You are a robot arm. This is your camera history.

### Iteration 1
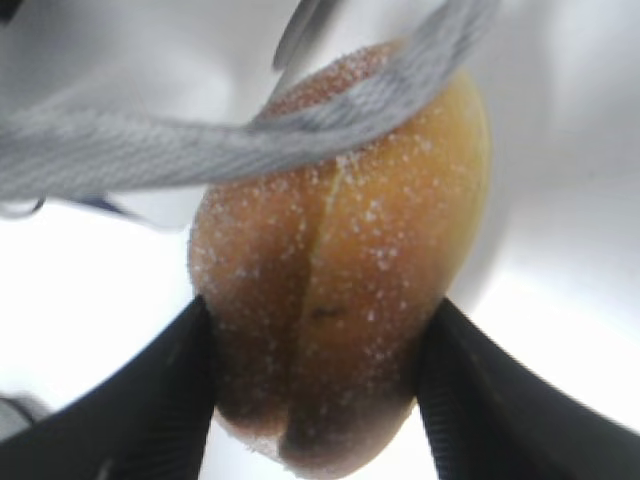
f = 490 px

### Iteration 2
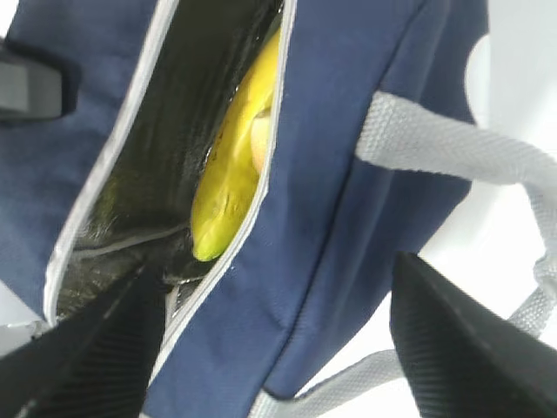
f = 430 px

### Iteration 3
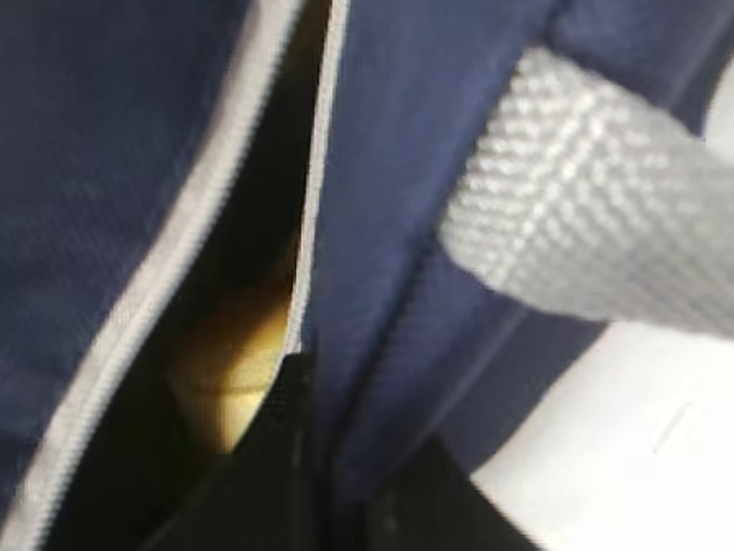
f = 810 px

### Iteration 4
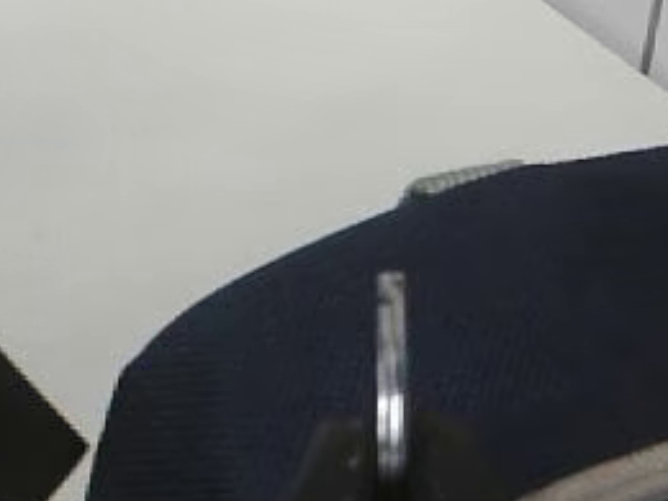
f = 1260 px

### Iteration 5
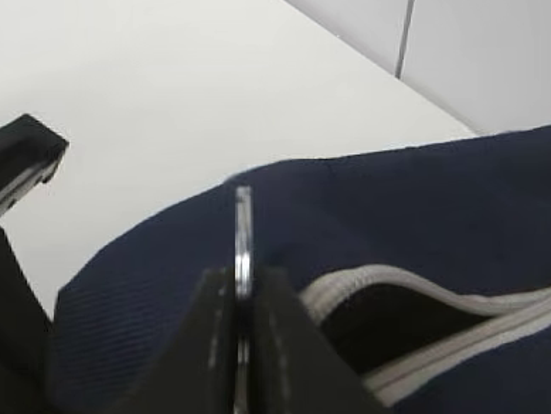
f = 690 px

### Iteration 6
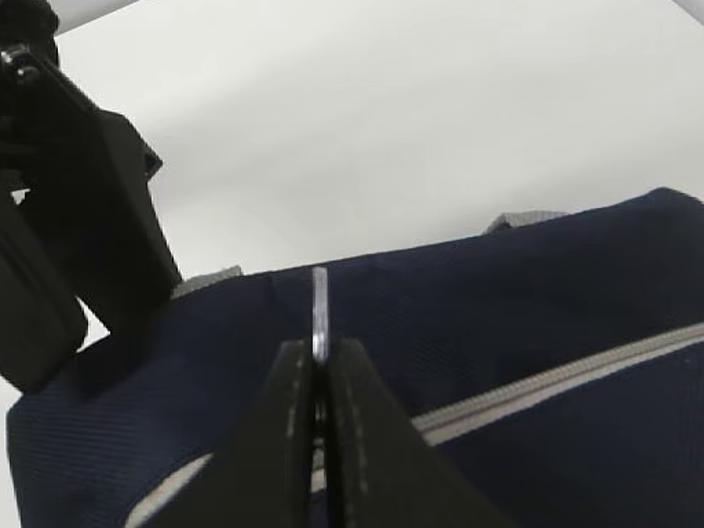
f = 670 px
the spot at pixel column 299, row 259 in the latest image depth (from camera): 18.4 inches.
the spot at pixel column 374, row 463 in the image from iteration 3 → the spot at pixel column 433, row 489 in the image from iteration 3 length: 0.3 inches.
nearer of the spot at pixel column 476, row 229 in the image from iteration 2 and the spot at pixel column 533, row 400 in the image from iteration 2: The spot at pixel column 533, row 400 in the image from iteration 2.
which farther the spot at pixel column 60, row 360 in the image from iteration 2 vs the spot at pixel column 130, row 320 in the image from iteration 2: The spot at pixel column 130, row 320 in the image from iteration 2.
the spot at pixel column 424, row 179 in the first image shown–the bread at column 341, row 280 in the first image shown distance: 1.0 inches.
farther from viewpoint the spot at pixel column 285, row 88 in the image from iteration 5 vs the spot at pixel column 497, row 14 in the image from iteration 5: The spot at pixel column 285, row 88 in the image from iteration 5.
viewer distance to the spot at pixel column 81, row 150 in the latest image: 7.6 inches.
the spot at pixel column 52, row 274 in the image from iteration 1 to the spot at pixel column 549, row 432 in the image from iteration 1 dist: 13.4 inches.
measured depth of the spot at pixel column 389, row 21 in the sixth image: 23.6 inches.
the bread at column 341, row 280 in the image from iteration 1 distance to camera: 3.6 inches.
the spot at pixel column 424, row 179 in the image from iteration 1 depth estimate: 3.7 inches.
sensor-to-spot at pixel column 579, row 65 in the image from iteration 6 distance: 20.3 inches.
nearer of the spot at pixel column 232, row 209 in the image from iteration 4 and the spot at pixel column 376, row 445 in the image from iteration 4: The spot at pixel column 376, row 445 in the image from iteration 4.
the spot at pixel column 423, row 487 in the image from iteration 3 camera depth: 3.3 inches.
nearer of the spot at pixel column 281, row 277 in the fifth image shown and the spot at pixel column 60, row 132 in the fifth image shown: The spot at pixel column 281, row 277 in the fifth image shown.
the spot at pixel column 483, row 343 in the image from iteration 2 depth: 3.0 inches.
